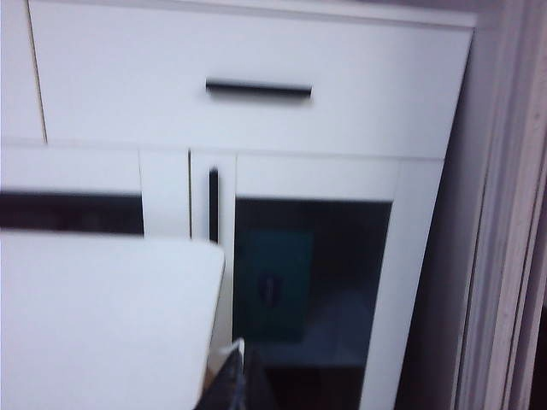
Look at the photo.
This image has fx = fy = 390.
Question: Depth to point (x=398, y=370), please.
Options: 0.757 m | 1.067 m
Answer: 0.757 m

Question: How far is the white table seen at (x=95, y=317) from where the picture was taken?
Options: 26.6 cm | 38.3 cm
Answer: 38.3 cm

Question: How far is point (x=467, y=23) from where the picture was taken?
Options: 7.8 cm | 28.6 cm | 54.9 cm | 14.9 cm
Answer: 54.9 cm

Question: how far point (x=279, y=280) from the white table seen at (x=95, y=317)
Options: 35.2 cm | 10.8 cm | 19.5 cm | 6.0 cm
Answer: 35.2 cm

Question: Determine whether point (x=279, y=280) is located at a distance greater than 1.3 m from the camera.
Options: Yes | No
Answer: No

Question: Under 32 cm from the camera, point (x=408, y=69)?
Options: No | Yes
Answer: No

